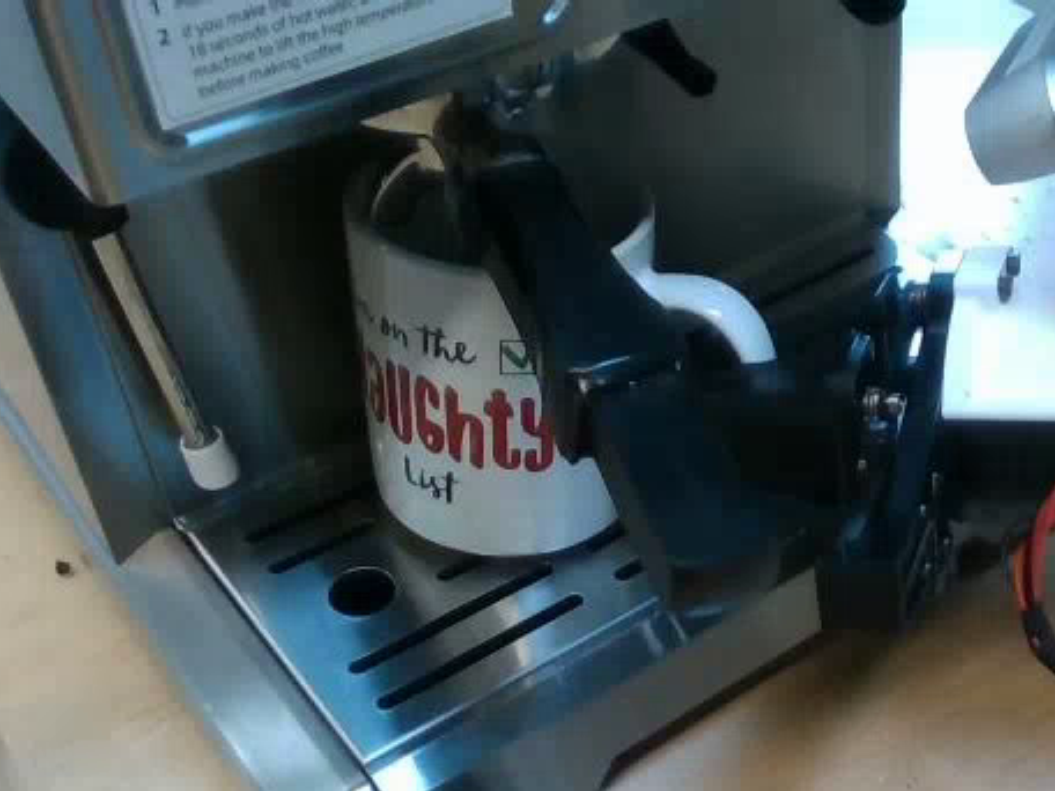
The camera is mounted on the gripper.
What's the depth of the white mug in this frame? 37.2 cm.
